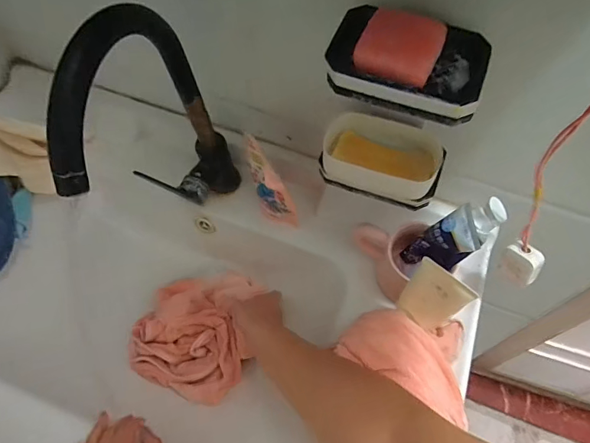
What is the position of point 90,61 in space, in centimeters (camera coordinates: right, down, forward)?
(-14.7, -11.5, 30.3)

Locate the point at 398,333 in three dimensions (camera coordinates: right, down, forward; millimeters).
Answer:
(110, 118, 435)

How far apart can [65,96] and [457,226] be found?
1.242ft

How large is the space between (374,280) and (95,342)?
0.430 meters

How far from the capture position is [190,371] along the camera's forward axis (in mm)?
529

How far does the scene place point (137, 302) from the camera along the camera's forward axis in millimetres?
677

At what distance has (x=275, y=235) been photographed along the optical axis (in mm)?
613

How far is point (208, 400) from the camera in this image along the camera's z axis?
1.721 feet

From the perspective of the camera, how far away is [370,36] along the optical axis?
34.6 centimetres

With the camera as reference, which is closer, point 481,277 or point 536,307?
point 481,277

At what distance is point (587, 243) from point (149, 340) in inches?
23.92

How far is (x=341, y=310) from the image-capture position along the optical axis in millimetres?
542

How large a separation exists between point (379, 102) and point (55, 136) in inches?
9.89

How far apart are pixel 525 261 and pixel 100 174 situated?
0.590 meters

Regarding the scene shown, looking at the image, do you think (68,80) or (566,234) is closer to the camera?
(68,80)

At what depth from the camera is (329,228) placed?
579 millimetres

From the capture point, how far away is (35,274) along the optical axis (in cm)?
60.2

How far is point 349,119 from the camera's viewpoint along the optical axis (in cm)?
46.3

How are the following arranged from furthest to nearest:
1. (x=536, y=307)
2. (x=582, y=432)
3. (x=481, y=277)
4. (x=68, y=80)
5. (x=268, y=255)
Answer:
(x=582, y=432)
(x=536, y=307)
(x=268, y=255)
(x=481, y=277)
(x=68, y=80)

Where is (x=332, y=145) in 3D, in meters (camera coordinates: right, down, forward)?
(0.042, -0.085, 0.459)

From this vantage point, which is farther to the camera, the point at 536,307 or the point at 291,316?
the point at 536,307

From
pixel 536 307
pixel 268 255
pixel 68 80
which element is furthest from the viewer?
pixel 536 307

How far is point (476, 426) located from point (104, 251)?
1.026 metres
